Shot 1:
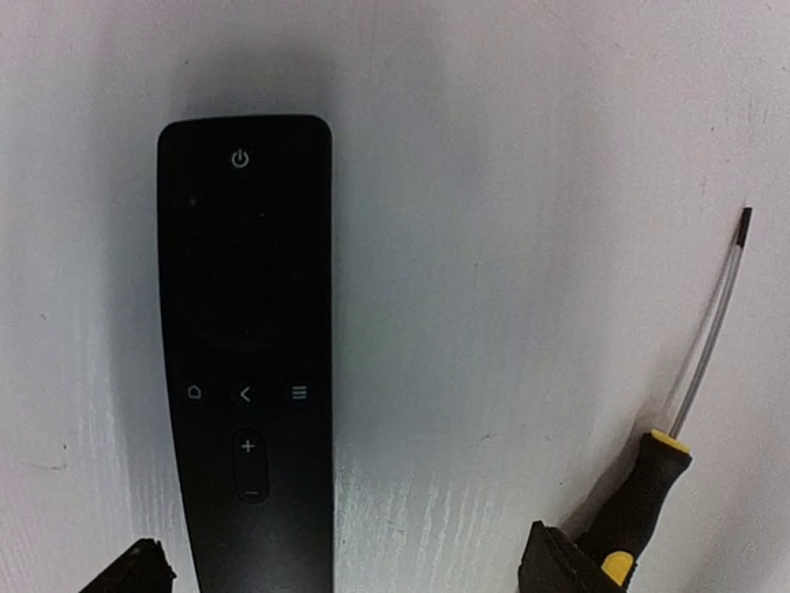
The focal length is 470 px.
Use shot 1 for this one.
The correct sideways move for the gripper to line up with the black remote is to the left.
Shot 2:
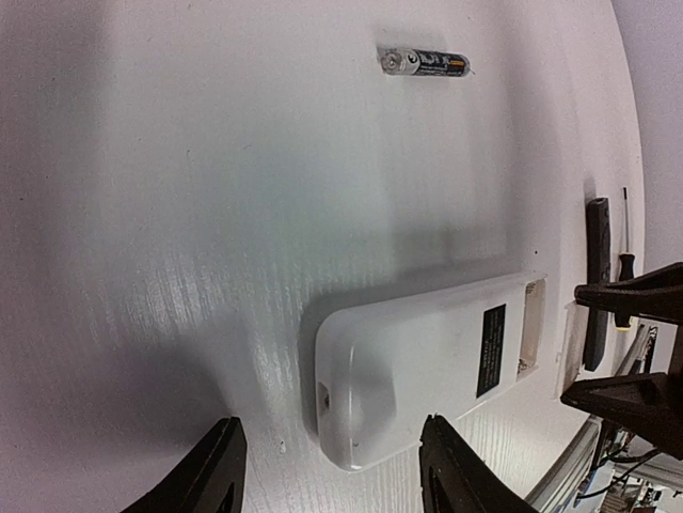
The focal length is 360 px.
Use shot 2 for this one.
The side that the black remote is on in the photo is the right.
